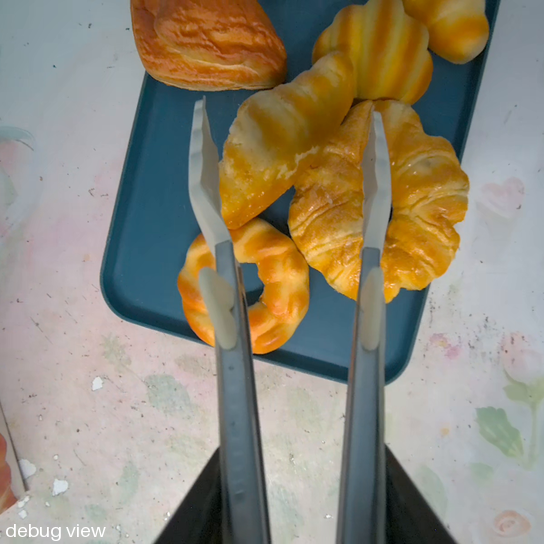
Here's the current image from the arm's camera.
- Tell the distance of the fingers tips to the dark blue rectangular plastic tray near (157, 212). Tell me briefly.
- 9.4 inches in a straight line.
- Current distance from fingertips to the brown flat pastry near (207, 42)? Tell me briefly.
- The brown flat pastry near (207, 42) is 10.4 inches away.
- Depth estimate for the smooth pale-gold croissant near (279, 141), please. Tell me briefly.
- Approximately 7.8 inches.
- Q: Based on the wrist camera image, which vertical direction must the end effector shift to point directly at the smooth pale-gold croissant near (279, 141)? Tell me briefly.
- Up from the camera's view.
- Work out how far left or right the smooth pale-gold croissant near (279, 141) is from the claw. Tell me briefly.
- 0.4 inches left or so.
